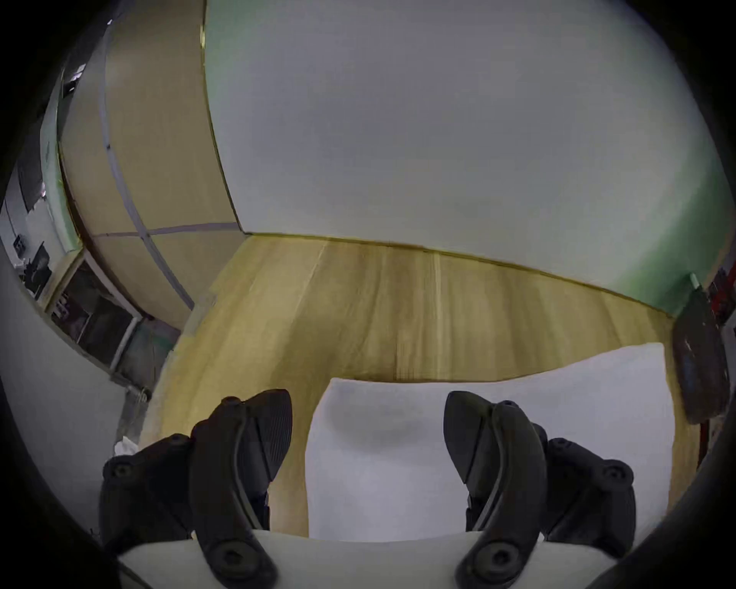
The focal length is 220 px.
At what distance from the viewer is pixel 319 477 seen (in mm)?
110

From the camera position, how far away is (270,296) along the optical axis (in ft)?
0.694

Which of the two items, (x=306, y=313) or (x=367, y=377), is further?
(x=306, y=313)

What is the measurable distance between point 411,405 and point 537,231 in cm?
22.1

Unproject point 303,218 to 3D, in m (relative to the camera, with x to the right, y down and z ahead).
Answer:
(-0.074, -0.089, 0.235)

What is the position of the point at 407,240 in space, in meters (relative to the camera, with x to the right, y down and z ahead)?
(0.044, -0.062, 0.237)

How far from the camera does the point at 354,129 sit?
0.509 ft

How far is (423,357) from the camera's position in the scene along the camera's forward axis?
0.563 feet

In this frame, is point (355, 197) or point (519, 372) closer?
point (519, 372)

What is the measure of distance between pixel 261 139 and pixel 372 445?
0.285m

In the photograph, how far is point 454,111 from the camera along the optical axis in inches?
5.03

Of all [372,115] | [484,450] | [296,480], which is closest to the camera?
[484,450]

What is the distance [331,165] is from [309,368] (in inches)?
7.31

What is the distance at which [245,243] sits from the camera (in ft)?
0.882

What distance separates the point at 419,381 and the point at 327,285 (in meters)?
0.128

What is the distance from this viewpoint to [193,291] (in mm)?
413

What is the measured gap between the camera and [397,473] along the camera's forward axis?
0.113 m

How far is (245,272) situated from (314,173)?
13.9 cm

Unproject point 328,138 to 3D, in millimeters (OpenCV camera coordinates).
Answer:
(-36, -143, 164)

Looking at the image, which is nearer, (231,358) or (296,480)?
(296,480)

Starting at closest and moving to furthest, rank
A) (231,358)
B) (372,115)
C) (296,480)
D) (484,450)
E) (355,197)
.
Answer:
(484,450), (296,480), (372,115), (231,358), (355,197)

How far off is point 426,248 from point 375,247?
6.0 cm

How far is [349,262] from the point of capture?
9.50 inches
